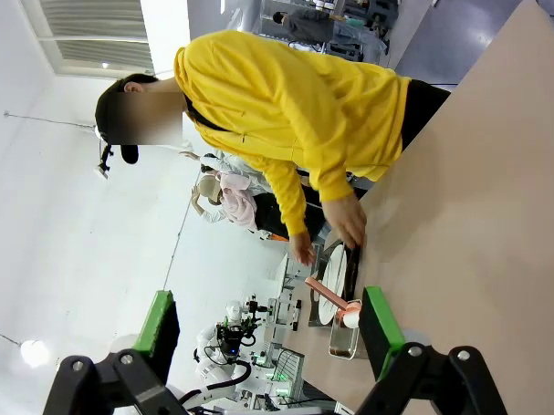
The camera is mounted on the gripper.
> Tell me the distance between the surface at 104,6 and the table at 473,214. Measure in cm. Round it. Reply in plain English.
Approximately 400 centimetres.
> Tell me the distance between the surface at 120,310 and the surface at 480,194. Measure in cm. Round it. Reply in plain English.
Approximately 436 centimetres.
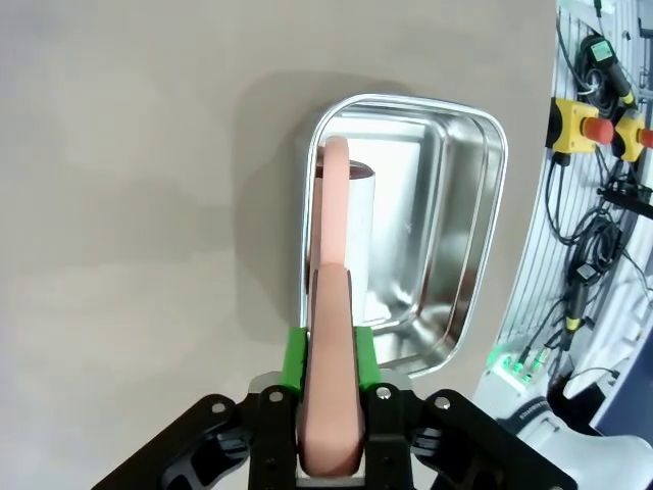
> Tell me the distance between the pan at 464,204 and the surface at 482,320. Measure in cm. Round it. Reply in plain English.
Approximately 16 centimetres.
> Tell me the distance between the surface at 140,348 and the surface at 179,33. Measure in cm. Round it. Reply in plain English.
Approximately 20 centimetres.
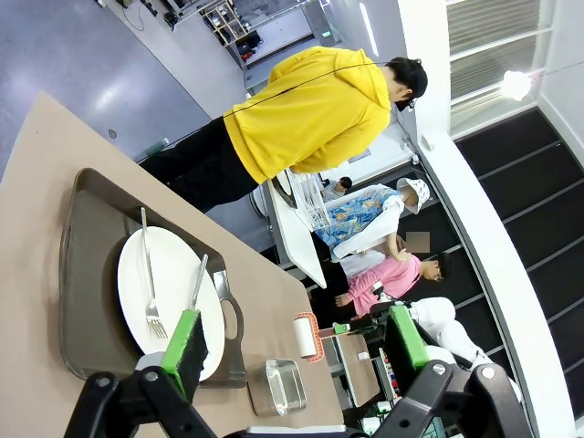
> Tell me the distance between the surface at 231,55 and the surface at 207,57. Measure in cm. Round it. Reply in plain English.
Approximately 150 centimetres.
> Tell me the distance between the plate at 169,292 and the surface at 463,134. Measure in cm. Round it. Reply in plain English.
Approximately 433 centimetres.
